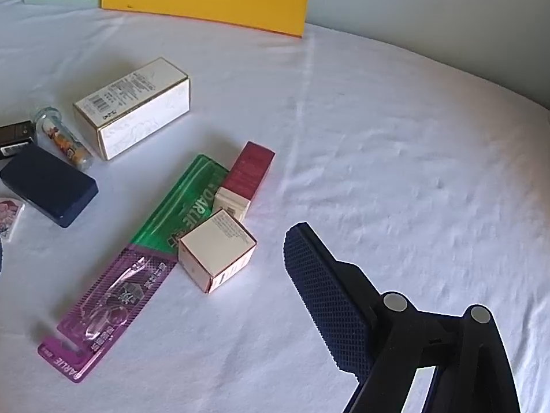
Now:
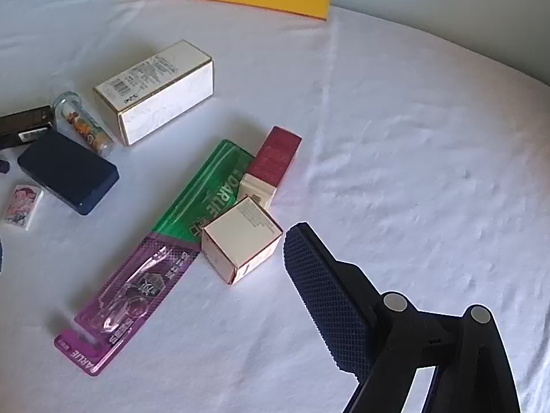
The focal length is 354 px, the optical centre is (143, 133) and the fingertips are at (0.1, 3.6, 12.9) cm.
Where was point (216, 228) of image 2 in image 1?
[192, 239]
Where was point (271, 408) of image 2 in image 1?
[249, 412]
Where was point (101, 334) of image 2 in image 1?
[83, 342]
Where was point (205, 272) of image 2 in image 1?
[182, 282]
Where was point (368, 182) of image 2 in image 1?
[342, 194]
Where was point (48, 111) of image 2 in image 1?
[29, 126]
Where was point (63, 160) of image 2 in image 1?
[44, 173]
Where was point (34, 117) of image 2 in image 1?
[16, 132]
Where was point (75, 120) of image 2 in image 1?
[55, 135]
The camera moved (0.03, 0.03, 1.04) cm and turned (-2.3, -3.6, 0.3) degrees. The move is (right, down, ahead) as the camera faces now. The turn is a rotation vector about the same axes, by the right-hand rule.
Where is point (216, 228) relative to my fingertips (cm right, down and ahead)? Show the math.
Match in image 1: (192, 239)
Lens distortion: small
Corrected for the turn = (192, 239) rotated by (2.3, 3.6, -0.3) degrees = (215, 224)
Disparity in y = 224 - 228 = -4 px, too small to triangulate
Estimated depth ≈ 22.7 cm
Right of the camera ≈ 4.9 cm
Down from the camera ≈ 6.3 cm
Offset = (right, down, depth) - fingertips = (4.9, 6.3, 22.7) - (0.1, 3.6, 12.9) = (4.8, 2.7, 9.8) cm
Between the fingers? no
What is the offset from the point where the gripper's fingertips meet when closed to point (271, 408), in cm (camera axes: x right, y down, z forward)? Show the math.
Match in image 1: (249, 412)
Lens distortion: too large to triangulate
Estimated depth ≈ 17.1 cm
Right of the camera ≈ 8.5 cm
Down from the camera ≈ 18.3 cm
Offset = (right, down, depth) - fingertips = (8.5, 18.3, 17.1) - (0.1, 3.6, 12.9) = (8.4, 14.7, 4.2) cm
Between the fingers? no
